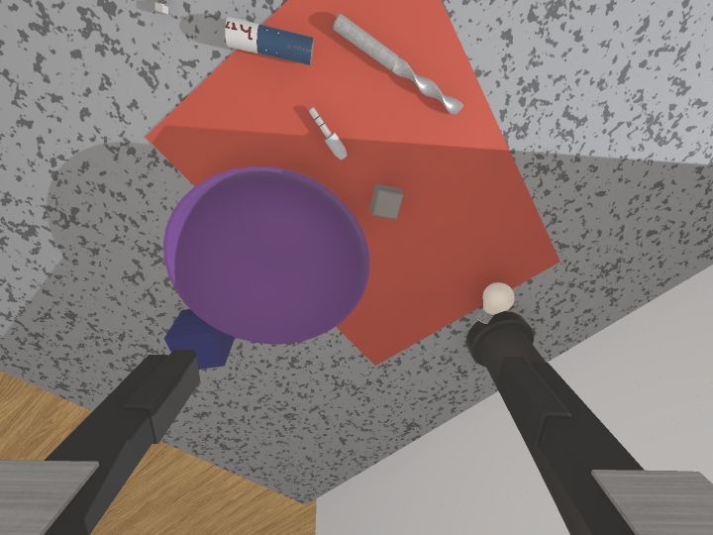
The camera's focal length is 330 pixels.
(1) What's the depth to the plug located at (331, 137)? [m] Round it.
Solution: 0.32
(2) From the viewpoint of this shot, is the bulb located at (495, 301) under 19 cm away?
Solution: no
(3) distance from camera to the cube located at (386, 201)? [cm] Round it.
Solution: 34
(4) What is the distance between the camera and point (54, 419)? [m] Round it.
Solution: 1.67
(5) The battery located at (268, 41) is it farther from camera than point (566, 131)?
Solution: no
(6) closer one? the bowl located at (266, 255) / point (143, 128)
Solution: point (143, 128)
